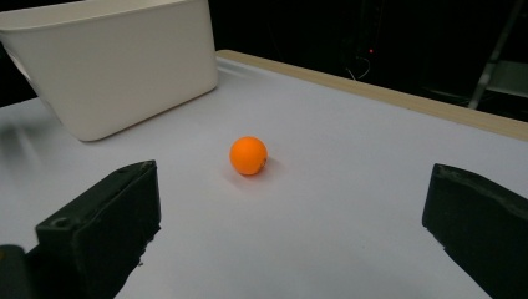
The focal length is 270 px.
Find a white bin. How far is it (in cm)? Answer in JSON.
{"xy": [112, 57], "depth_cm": 33.0}
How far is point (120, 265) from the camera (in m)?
0.066
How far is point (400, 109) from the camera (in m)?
0.382
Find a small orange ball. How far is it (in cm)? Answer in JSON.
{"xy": [248, 153], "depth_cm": 26.9}
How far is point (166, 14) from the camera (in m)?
0.355
